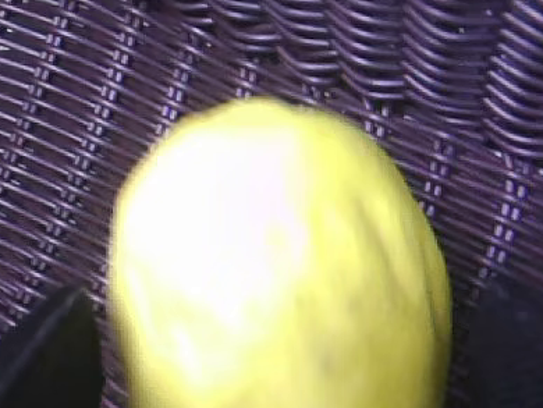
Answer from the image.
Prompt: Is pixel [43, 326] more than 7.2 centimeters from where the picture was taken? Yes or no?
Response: yes

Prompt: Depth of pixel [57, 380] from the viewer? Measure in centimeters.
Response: Looks like 10.3 centimeters.

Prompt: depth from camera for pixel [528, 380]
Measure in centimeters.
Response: Its depth is about 9.4 centimeters.

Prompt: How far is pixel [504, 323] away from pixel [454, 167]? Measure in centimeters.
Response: Just about 6.5 centimeters.

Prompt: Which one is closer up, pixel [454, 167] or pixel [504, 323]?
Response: That's pixel [504, 323].

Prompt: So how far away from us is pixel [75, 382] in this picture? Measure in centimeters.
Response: I'd say 11.1 centimeters.

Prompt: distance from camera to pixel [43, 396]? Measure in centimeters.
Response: Looks like 9.9 centimeters.

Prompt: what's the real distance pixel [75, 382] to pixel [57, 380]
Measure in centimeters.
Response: They're about 0.8 centimeters apart.

